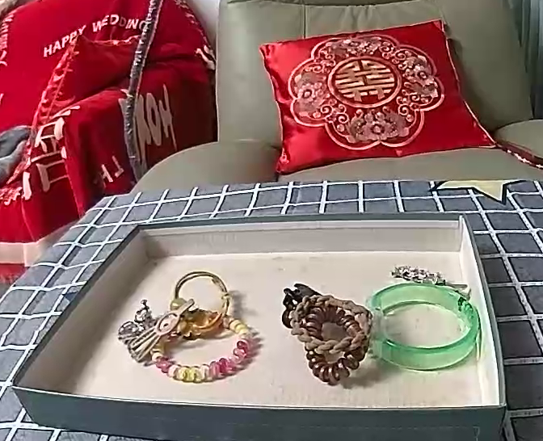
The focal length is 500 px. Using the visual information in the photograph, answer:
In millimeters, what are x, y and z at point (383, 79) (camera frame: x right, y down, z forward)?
(214, -293, 971)

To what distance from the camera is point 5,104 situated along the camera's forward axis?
63.04 inches

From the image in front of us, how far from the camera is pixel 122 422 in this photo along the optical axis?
260 mm

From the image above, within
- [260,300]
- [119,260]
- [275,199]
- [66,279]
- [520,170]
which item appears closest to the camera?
[260,300]

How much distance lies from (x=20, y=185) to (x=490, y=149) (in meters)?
1.08

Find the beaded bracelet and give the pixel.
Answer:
(209, 358)

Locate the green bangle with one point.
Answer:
[428, 329]

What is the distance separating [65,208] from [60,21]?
914 mm

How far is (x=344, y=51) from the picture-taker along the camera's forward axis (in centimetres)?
102.7

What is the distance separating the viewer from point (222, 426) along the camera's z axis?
0.24 metres

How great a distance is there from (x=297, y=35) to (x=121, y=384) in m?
1.03

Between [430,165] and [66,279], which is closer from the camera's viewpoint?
[66,279]

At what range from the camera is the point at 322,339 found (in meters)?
0.29

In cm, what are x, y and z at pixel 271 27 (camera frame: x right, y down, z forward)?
(-1.7, -48.3, 118.1)

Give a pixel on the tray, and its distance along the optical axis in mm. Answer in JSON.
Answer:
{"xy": [258, 426], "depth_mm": 236}

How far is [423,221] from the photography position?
38.9 cm

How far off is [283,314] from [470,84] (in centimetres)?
96.3

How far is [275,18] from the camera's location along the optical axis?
1187 mm

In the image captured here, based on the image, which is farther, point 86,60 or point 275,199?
point 86,60

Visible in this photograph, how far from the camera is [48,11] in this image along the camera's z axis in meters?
1.54
